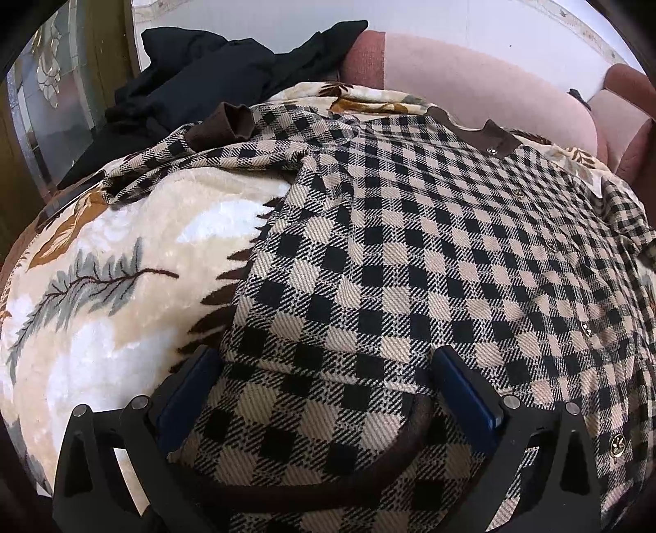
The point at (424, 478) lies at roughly 6.7 cm from the camera.
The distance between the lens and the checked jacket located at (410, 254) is 14.5 cm.
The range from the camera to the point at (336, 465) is 7.5 cm.
